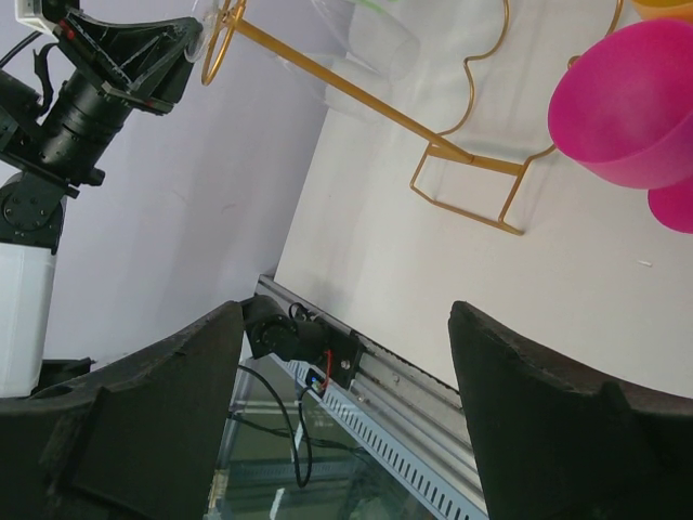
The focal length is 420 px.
Compared with the jaws, the gold rack at pixel <232, 22> is off to the left.
Only counting the approach direction, the gold rack at pixel <232, 22> is forward of the fingertip plane by 10.0 inches.
